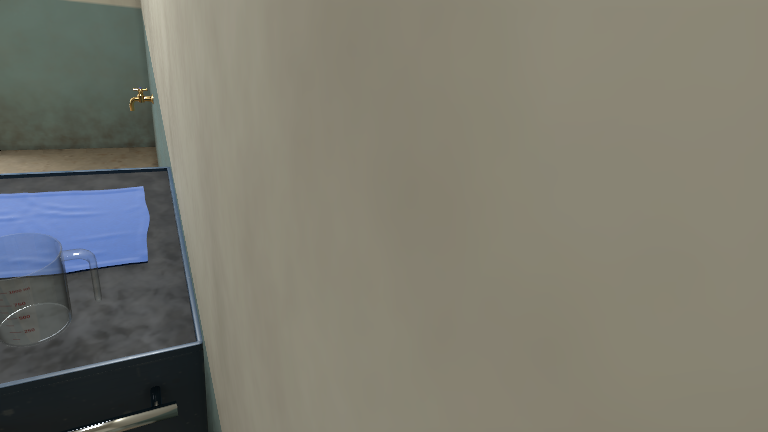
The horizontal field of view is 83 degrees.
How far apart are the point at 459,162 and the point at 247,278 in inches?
9.33

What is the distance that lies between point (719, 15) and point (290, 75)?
139 mm

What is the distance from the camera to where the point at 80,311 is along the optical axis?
2.510 feet

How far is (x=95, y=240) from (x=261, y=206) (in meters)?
0.891

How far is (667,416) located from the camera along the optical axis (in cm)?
4.9

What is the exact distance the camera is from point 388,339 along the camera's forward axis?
11.0cm

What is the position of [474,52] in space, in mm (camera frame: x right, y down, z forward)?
(15, -27, 71)

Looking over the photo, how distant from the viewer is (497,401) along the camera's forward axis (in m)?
0.075

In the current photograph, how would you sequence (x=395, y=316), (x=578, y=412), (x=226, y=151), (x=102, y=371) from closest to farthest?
(x=578, y=412) → (x=395, y=316) → (x=226, y=151) → (x=102, y=371)

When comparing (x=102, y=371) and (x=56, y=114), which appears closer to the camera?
(x=102, y=371)

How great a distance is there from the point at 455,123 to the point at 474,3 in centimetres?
1.9

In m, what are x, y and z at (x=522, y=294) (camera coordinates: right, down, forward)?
(0.021, 0.012, 0.067)

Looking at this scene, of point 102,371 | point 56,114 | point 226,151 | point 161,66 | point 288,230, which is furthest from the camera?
point 56,114

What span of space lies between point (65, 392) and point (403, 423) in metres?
0.783

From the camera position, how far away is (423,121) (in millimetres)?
86

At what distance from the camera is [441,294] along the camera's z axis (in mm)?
86

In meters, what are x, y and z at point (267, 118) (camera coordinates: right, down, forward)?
(-0.053, -0.044, 0.196)

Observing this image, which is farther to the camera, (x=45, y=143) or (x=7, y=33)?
(x=45, y=143)

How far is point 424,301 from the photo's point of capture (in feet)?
0.303

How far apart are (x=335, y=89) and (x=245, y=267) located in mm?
194

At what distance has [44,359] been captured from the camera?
2.217 feet

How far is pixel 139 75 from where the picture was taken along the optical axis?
10.166 feet

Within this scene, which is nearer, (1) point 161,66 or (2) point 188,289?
(2) point 188,289
